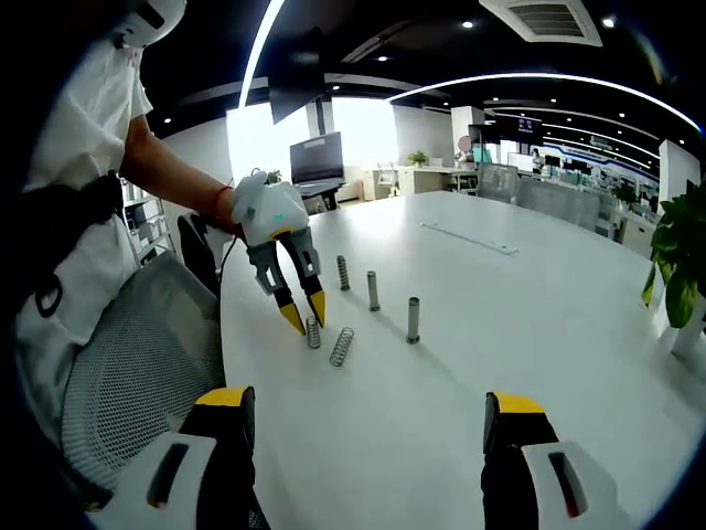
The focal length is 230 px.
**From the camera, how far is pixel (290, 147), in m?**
1.042

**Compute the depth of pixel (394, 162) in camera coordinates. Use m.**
4.744

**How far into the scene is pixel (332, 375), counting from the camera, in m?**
0.240

